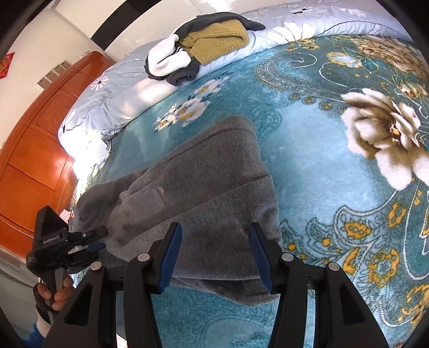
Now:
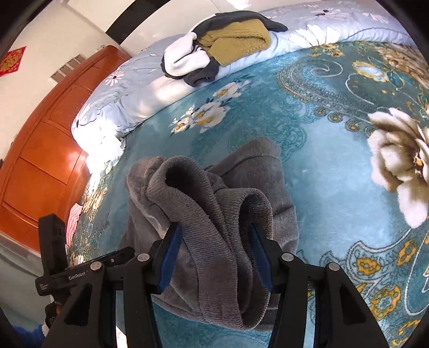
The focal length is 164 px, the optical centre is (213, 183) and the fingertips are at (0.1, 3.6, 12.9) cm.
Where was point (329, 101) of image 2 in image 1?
[302, 87]
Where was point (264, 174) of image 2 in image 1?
[240, 144]
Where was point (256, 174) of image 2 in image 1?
[232, 144]
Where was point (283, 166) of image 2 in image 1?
[260, 144]
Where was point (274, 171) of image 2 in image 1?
[249, 142]
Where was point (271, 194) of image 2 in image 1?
[246, 161]
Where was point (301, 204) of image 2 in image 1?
[280, 177]
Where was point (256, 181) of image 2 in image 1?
[232, 150]
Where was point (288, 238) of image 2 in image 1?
[266, 204]
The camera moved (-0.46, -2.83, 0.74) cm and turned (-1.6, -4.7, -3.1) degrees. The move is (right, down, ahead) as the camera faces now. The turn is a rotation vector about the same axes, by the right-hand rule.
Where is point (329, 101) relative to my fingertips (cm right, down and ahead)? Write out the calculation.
Match in image 1: (302, 87)
Lens distortion: too large to triangulate
Estimated depth: about 17.6 cm
Right of the camera: about 17.1 cm
Down from the camera: about -12.3 cm
Offset = (right, down, depth) - fingertips = (17.1, -12.3, 17.6) - (0.1, 3.6, 12.9) = (17.0, -15.9, 4.7) cm
Would the fingertips close on that exact spot? no
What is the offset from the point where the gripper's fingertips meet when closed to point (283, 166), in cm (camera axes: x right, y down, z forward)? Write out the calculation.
Match in image 1: (260, 144)
Lens distortion: small
Corrected for the turn = (260, 144) rotated by (1.6, 4.7, 3.1) degrees = (278, 141)
Parallax in y = 141 - 166 = -25 px
Pixels from centre = 141 - 183 = -42 px
Depth = (focal length * move down - pixels from centre * move ahead) / parallax = (164 * (-2.83) - (-42) * 0.74) / (-25) = (-464.12 - (-31.08)) / (-25) = -433.04 / (-25) = 17.3 cm
Right of the camera: about 7.8 cm
Down from the camera: about -2.0 cm
Offset = (right, down, depth) - fingertips = (7.8, -2.0, 17.3) - (0.1, 3.6, 12.9) = (7.7, -5.6, 4.4) cm
Would the fingertips close on that exact spot? no
